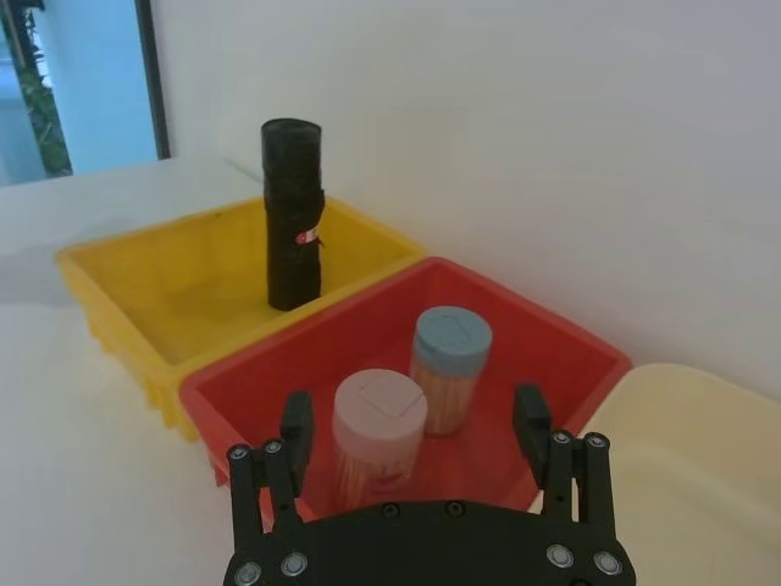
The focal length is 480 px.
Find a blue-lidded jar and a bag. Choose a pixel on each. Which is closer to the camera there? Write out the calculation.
Blue-lidded jar: pixel (450, 348), depth ≈ 29.8 cm
Bag: pixel (291, 214), depth ≈ 38.1 cm
Depths: 29.8 < 38.1
Closer to the camera: blue-lidded jar
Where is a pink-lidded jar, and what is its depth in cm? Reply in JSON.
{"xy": [380, 421], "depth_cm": 24.5}
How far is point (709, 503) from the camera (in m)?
0.320
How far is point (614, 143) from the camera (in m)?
0.340
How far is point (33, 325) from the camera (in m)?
0.395
